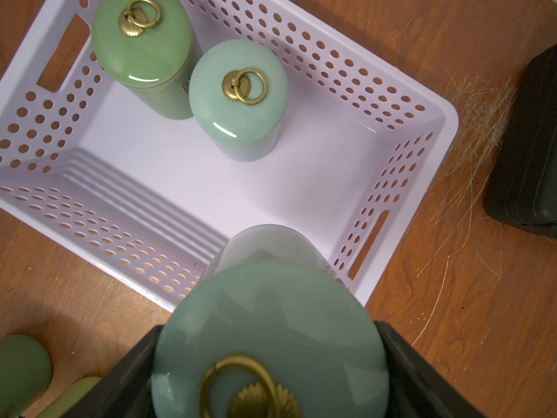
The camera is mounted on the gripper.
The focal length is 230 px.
For my depth test, please say which of pixel column 424, row 264 and pixel column 263, row 107 is the farther object.
(1) pixel column 263, row 107
(2) pixel column 424, row 264
2
Which sits further from the lens, pixel column 474, row 331 or pixel column 143, row 260?
(1) pixel column 143, row 260
(2) pixel column 474, row 331
2
What depth does the camera see pixel column 171, row 229 at?
(1) 0.264 metres
(2) 0.500 metres
1
Let me know whether pixel column 454, row 51 is farther from the camera than 0.68 metres.
(1) Yes
(2) No
2
How far into the scene is pixel column 515, row 350, counting from the camera?
(1) 0.168 metres
(2) 0.290 metres
(3) 0.502 metres
2
Distance from pixel column 424, row 264 to pixel column 263, row 107?
(1) 0.452 metres
(2) 0.076 metres
(3) 0.138 metres
(4) 0.249 metres
4
